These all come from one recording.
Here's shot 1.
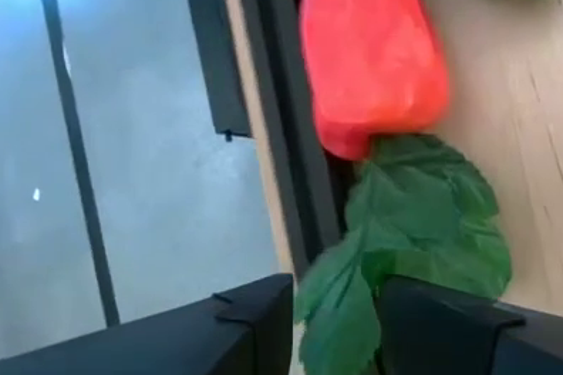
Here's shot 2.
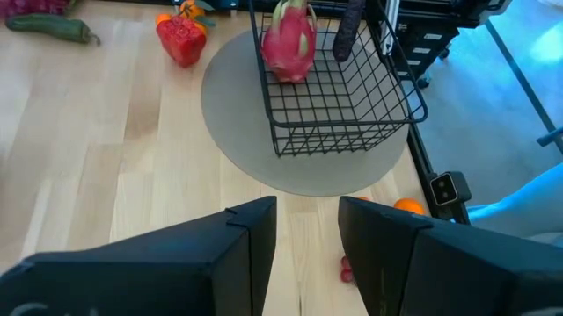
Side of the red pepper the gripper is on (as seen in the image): right
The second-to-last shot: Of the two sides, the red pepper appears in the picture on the right.
